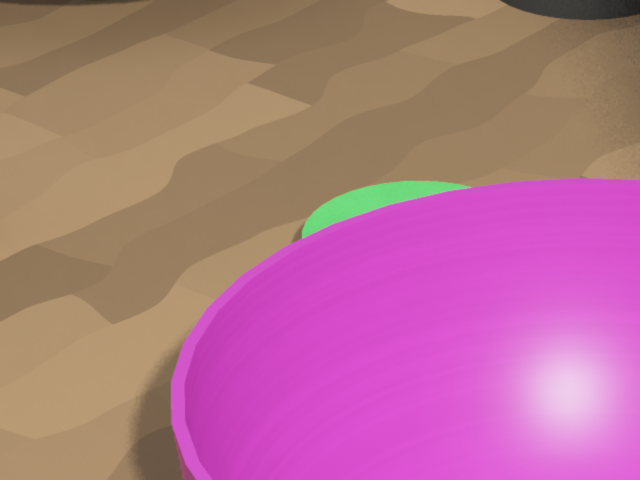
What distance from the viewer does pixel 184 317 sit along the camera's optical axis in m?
0.764

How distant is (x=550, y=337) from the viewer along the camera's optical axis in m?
0.659

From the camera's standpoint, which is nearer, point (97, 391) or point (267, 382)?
point (267, 382)

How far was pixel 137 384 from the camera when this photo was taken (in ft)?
2.400

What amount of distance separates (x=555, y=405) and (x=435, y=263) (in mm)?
48

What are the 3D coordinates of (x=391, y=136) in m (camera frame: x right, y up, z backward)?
(0.024, 0.035, -0.864)

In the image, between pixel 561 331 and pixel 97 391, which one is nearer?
pixel 561 331

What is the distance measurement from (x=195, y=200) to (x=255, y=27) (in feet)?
0.445

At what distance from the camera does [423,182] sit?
2.602 feet

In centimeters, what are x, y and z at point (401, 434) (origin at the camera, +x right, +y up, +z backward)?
(2.0, -4.9, -64.7)

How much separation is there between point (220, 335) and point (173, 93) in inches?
12.14

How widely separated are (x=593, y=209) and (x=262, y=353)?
3.75 inches

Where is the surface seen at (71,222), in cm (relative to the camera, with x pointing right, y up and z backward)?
(-7.9, 0.6, -81.8)

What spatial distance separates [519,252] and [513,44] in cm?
28.1

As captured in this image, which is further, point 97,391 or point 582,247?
point 97,391

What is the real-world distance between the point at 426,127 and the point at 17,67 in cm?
15.5

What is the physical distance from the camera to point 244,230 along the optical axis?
0.810 meters

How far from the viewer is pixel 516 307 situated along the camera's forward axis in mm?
658

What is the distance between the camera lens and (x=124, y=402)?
723 mm

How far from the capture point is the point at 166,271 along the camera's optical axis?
788mm

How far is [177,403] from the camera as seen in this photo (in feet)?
1.853
